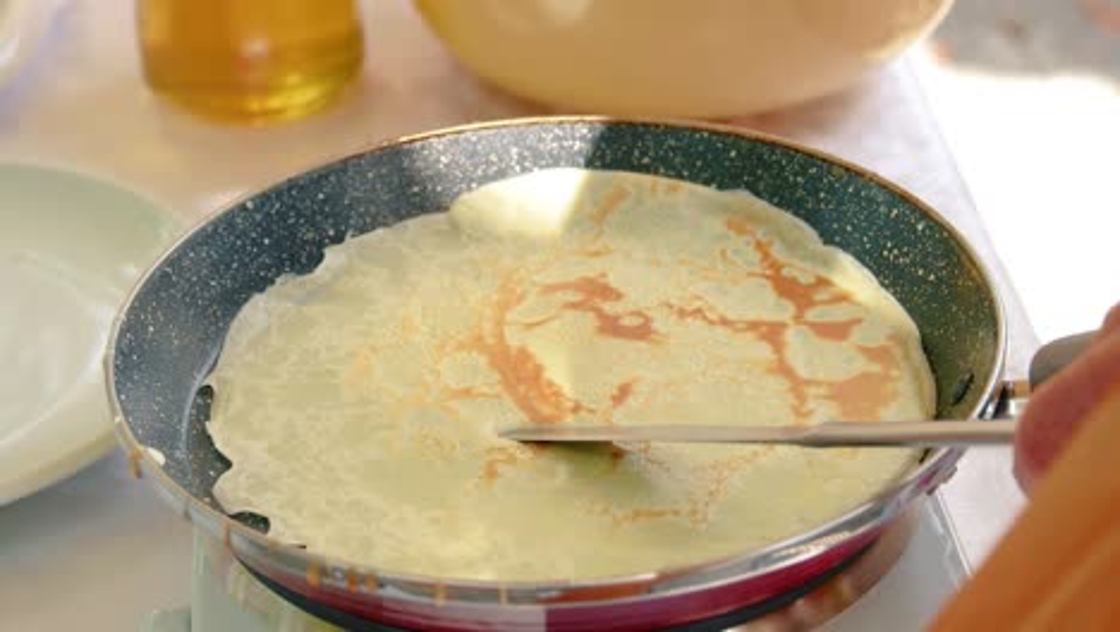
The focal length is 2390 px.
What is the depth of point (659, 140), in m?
0.880
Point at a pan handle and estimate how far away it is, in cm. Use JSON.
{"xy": [1039, 374], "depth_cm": 68.4}
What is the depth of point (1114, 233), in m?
1.073
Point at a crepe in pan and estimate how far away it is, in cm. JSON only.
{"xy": [561, 350], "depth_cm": 81.3}
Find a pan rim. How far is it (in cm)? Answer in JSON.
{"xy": [642, 582], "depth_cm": 64.5}
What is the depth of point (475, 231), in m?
0.875
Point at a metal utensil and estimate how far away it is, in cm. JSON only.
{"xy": [793, 434], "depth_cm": 68.5}
